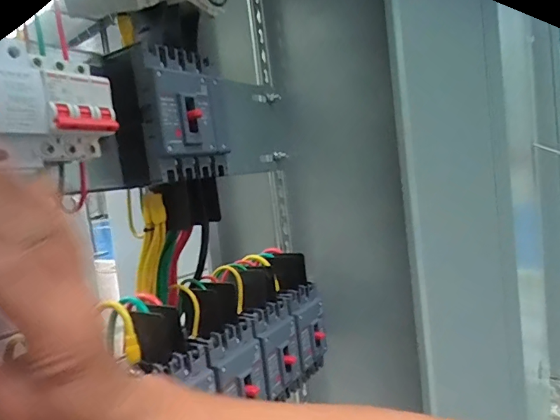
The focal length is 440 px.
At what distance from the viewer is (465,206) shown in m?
1.06

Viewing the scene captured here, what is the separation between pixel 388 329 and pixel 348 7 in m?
0.53

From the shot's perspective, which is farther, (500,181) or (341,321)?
(500,181)

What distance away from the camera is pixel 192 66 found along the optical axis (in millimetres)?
460

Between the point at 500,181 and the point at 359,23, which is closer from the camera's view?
the point at 359,23

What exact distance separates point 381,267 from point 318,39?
0.38 meters

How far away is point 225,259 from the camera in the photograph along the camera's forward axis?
0.81 m

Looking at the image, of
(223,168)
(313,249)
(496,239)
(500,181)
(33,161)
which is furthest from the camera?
(496,239)

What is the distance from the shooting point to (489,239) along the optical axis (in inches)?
46.16

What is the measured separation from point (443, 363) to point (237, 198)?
1.10 meters

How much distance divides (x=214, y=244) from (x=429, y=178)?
55.7cm

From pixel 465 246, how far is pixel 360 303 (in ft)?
1.81

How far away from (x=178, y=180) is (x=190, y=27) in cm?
16.3

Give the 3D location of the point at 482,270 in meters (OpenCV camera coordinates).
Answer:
(0.578, 0.173, 1.248)

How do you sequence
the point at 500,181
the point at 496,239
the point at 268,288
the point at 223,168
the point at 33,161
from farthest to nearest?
1. the point at 496,239
2. the point at 500,181
3. the point at 268,288
4. the point at 223,168
5. the point at 33,161

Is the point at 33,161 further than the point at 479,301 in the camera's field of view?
No

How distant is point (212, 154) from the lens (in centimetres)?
46.2

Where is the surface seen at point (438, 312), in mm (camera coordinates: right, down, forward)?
(504, 326, 1390)

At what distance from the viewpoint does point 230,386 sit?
1.500 feet

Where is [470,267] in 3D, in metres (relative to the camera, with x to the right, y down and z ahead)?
(0.541, 0.163, 1.243)

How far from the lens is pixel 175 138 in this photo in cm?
42.1

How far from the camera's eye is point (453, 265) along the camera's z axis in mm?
1245

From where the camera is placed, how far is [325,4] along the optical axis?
664 mm
